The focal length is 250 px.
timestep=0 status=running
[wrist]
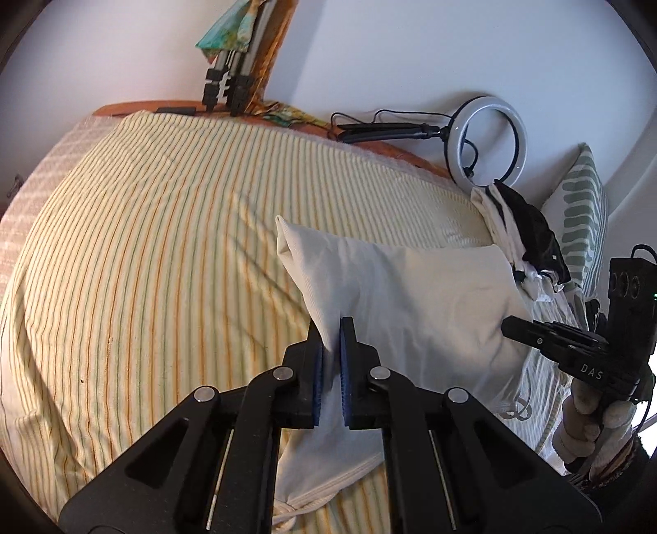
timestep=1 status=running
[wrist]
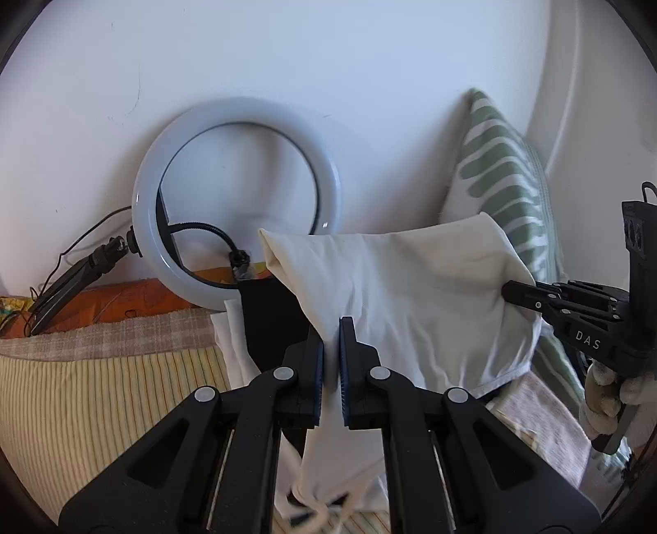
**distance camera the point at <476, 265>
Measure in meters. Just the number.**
0.19

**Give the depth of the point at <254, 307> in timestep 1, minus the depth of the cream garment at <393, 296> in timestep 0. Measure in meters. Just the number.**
0.03

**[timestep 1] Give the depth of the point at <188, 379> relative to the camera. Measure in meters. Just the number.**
0.20

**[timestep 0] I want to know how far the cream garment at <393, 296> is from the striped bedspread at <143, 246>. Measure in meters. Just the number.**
0.20

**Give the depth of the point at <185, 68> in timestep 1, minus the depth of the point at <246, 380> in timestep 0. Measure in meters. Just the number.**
0.04

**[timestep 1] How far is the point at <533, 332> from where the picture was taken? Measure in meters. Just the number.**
0.17

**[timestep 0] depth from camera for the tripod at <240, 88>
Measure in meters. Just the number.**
0.31

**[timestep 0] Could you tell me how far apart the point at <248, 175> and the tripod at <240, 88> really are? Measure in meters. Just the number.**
0.18

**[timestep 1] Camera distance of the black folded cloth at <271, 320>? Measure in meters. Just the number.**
0.20

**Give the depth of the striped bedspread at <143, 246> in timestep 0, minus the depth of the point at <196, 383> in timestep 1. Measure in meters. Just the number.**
-0.03

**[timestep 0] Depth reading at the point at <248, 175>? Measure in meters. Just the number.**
0.26

